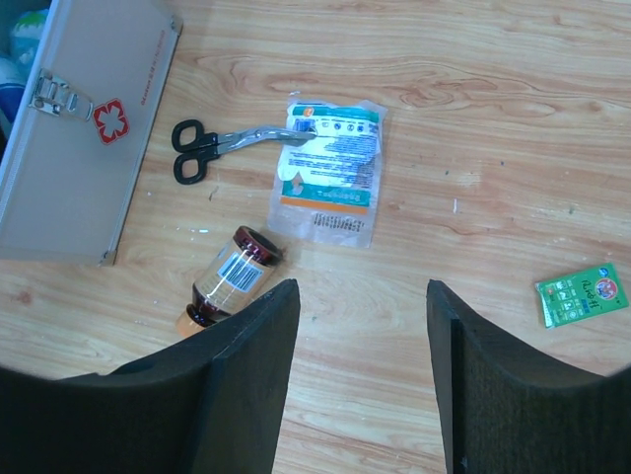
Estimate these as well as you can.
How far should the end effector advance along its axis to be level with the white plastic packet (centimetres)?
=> About 18.7 cm
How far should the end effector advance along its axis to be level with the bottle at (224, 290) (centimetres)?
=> About 10.0 cm
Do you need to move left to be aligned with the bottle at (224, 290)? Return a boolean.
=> True
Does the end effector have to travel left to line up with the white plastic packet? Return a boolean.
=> True
